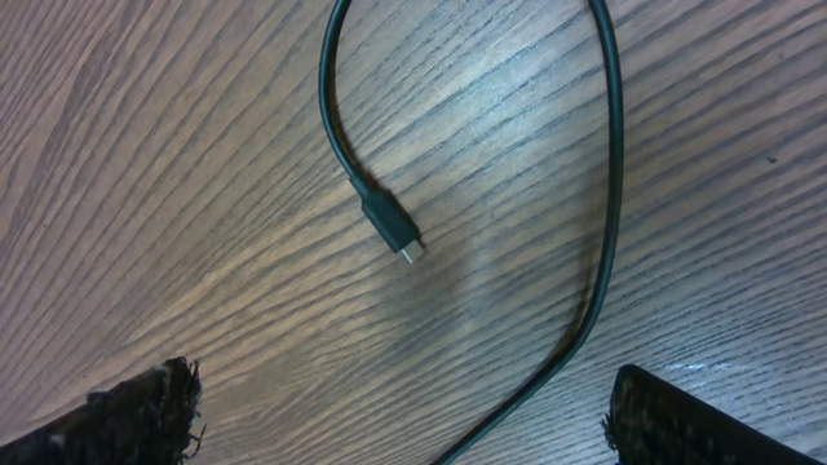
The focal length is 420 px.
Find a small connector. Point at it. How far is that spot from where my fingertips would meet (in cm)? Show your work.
Where the fingertips would meet: at (409, 384), depth ≈ 9.5 cm
Small connector: at (385, 213), depth ≈ 16.6 cm
Forward = object depth - fingertip depth = 16.6 - 9.5 = 7.1 cm
Right of the fingertips ≈ -0.9 cm
Down from the fingertips ≈ -4.1 cm
Total distance = √(forward² + right² + down²) = √(7.1² + (-0.9)² + (-4.1)²) = 8.2 cm
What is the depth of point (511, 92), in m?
0.14
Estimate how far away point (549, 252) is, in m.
0.15
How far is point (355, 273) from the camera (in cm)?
18.2
